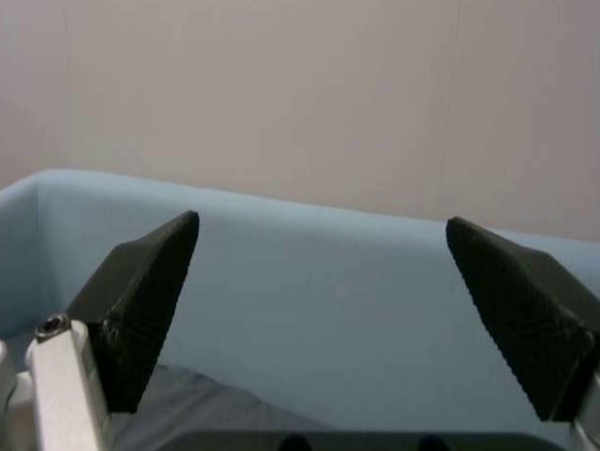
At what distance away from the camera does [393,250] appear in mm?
676

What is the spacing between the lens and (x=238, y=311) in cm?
79.5

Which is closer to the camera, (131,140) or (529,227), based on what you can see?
(529,227)

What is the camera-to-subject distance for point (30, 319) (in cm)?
92.0

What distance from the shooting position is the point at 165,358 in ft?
2.885

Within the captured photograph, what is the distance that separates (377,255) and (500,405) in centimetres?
33.4

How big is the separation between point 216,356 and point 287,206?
1.173 ft

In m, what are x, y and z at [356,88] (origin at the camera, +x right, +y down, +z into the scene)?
(0.136, -0.248, 0.762)

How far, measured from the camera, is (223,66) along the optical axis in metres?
0.832

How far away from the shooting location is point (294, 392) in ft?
2.563

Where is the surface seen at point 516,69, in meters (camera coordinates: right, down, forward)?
(0.462, -0.248, 0.673)

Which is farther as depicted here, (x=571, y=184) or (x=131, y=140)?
(x=131, y=140)

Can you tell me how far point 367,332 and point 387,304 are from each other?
6.8cm

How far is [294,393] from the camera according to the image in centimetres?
78.1

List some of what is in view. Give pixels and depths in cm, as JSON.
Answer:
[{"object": "blue backrest", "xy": [327, 314], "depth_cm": 73.0}]

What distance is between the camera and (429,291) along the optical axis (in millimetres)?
660

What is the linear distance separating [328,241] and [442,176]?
30.0cm
